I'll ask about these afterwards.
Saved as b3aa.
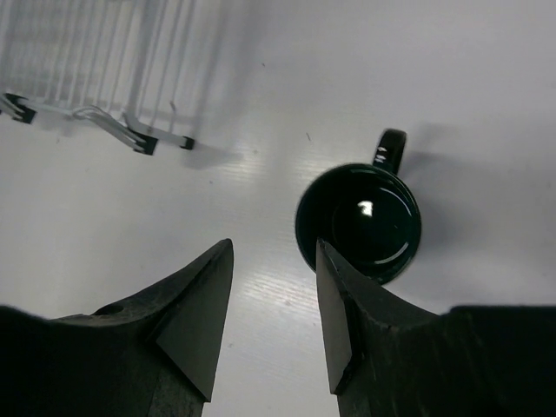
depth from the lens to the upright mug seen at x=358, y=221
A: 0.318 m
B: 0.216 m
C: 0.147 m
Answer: A
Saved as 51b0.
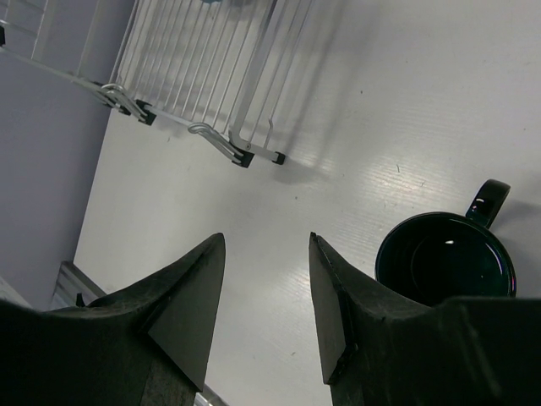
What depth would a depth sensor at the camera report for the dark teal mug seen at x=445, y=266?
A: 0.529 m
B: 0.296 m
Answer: B
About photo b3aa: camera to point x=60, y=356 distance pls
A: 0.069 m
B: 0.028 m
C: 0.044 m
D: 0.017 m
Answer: C
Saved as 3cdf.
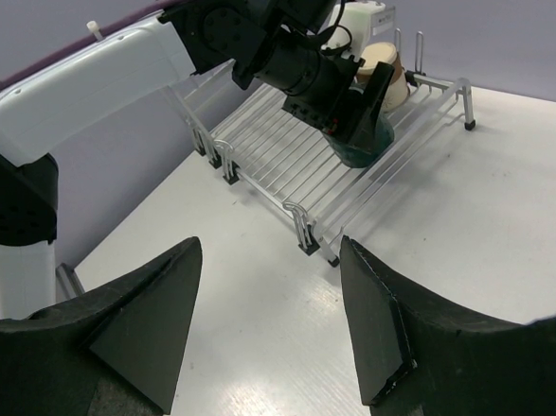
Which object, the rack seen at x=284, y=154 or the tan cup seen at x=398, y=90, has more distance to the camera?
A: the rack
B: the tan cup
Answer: A
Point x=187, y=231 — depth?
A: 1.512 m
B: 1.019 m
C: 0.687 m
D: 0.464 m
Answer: C
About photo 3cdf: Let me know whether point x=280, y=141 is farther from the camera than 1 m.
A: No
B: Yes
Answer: A
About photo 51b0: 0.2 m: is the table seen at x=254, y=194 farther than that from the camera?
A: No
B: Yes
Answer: B
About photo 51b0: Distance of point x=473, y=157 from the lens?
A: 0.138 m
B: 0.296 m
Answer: B
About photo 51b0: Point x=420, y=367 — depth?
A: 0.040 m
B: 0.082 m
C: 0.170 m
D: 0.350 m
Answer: A
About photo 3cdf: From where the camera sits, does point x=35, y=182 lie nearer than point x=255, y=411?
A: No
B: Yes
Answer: B
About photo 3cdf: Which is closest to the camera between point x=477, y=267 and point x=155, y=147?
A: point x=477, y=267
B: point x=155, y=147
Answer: A
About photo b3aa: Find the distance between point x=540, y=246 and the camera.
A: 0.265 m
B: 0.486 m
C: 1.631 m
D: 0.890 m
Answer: A
